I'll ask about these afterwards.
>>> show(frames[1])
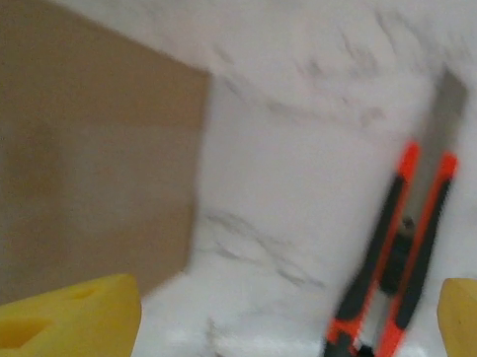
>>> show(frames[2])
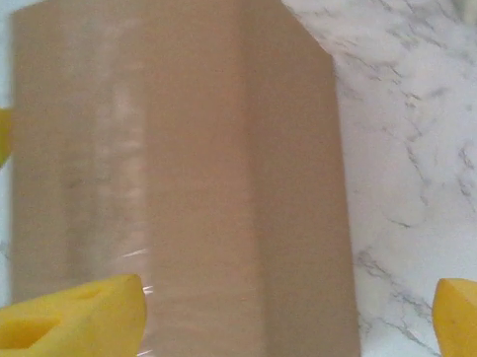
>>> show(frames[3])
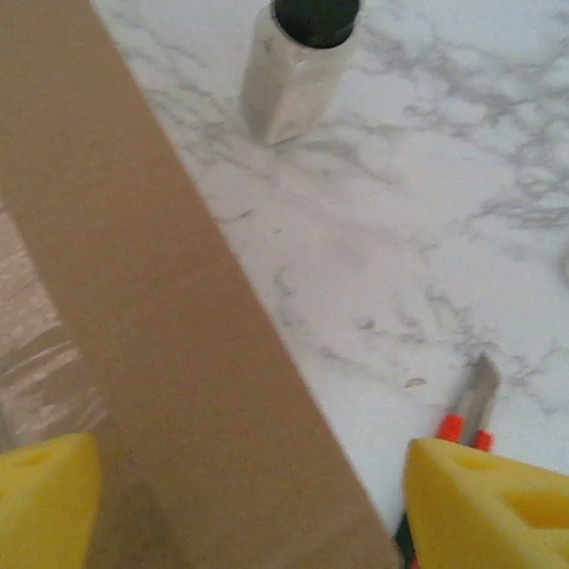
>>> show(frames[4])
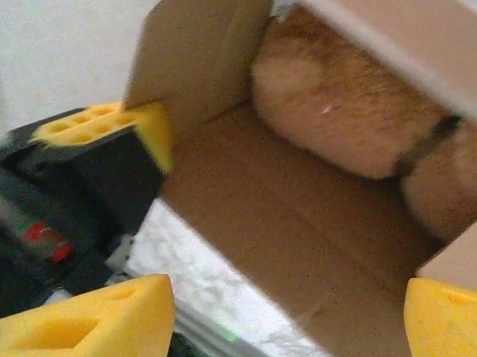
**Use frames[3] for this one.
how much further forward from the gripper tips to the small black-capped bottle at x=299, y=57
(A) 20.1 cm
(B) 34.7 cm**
(A)

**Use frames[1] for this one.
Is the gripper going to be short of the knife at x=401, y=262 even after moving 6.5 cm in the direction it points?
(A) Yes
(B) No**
(A)

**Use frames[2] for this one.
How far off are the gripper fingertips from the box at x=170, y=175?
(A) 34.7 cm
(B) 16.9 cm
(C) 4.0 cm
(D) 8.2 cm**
(D)

